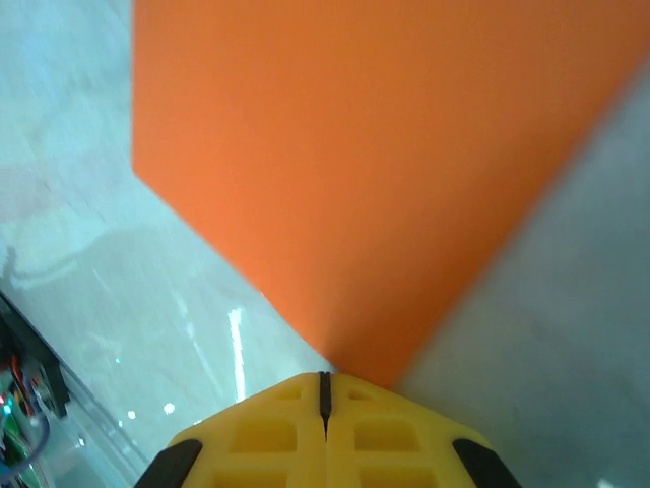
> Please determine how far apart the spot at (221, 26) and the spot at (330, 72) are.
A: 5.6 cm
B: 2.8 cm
B
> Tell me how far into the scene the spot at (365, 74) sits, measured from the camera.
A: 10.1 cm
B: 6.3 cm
B
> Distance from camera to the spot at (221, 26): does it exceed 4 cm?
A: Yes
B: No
A
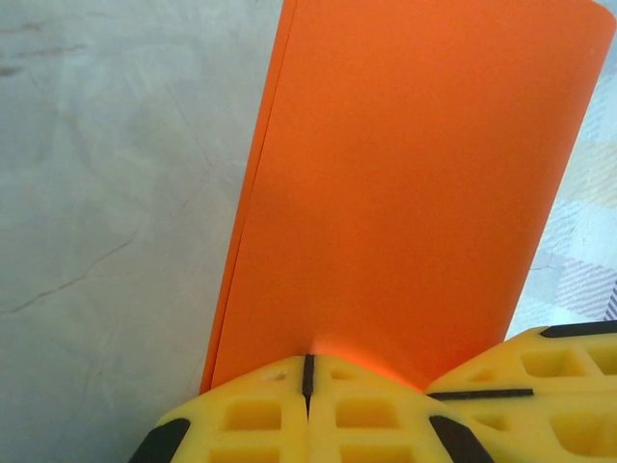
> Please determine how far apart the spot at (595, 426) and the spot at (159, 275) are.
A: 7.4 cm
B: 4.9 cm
A
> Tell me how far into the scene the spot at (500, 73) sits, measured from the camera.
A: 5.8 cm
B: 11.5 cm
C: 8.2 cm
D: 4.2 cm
C
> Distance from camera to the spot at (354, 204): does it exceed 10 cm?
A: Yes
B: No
B
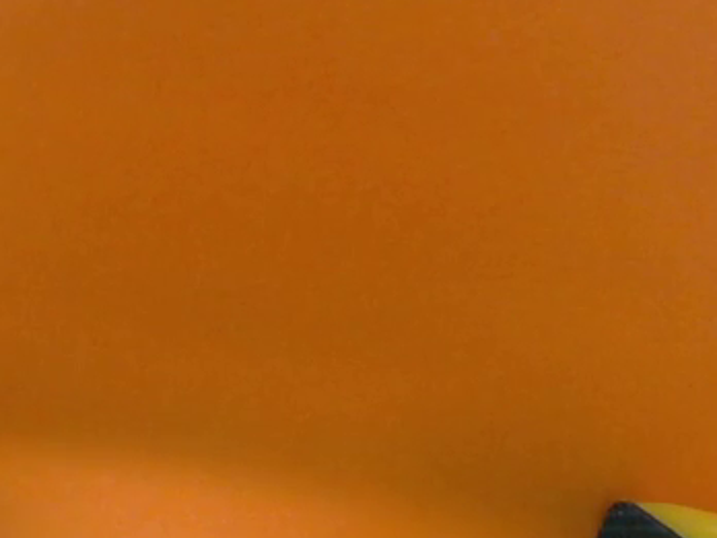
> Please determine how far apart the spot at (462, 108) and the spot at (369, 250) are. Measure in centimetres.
1.7 cm
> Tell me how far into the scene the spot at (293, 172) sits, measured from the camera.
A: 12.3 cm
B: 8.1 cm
B
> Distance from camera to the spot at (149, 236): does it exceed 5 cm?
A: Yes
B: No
A
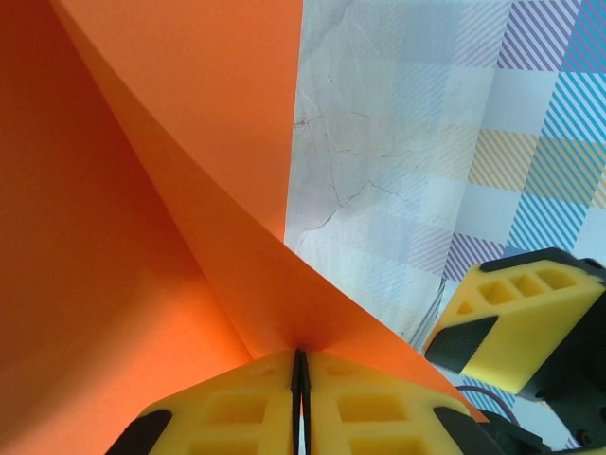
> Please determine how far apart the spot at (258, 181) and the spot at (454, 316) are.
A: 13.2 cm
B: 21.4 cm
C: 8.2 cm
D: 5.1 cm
C
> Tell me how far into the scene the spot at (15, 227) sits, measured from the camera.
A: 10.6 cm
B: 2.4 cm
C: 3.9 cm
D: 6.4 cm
D
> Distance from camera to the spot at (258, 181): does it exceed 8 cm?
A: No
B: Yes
B
